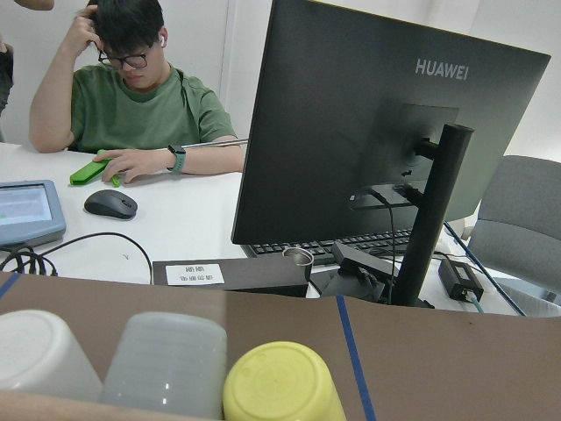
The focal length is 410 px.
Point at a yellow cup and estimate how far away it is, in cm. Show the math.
Location: (281, 381)
Edges: (226, 381), (332, 381)
Size in pixels = 332 - 226 = 106 px
True size ~ 5.5 cm
Distance = focal length * true size / size in pixels = 410 * 5.5 / 106 = 21.3 cm
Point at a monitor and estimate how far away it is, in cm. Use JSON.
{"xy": [357, 87], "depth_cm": 50.8}
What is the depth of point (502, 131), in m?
0.70
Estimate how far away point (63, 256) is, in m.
0.69
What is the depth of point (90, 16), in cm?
101.1
